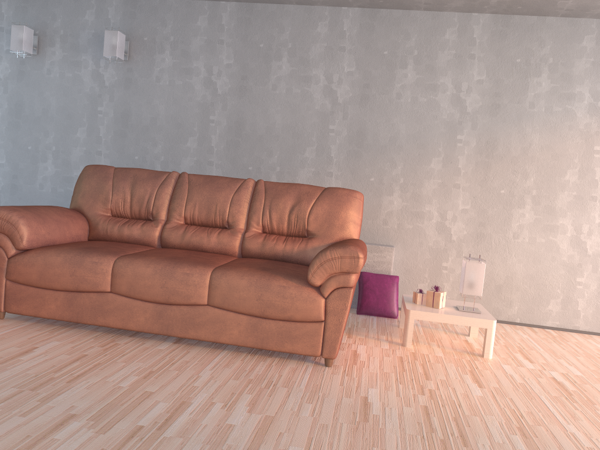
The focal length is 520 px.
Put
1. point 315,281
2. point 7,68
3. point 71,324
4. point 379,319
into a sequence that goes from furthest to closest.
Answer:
point 7,68, point 379,319, point 71,324, point 315,281

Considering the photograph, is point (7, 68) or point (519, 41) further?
point (7, 68)

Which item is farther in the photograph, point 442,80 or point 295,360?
point 442,80

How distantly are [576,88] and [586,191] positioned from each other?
82 cm

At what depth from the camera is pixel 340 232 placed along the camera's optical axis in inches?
133

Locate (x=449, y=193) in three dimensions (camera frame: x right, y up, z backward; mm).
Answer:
(1231, 258, -4272)

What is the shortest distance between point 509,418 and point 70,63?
14.7 feet

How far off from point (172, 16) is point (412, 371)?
11.8ft

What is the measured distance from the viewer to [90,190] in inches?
143

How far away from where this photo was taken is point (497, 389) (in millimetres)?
2645

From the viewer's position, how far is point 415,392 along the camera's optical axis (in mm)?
2501

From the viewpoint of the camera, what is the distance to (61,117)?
4.74 meters

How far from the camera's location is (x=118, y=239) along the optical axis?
137 inches

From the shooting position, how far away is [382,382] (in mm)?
2583

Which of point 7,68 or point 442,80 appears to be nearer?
point 442,80

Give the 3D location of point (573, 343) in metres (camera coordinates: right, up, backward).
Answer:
(1.99, -0.87, -3.79)

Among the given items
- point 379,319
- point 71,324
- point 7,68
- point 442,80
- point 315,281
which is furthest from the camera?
point 7,68

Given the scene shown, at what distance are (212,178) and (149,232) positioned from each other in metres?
0.56

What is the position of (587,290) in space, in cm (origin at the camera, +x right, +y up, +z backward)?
(230, -52, -415)

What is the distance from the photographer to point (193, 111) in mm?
4557

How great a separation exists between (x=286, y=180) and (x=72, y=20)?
2.42m

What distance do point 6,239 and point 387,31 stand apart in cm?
321

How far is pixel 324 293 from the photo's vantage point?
2697 mm
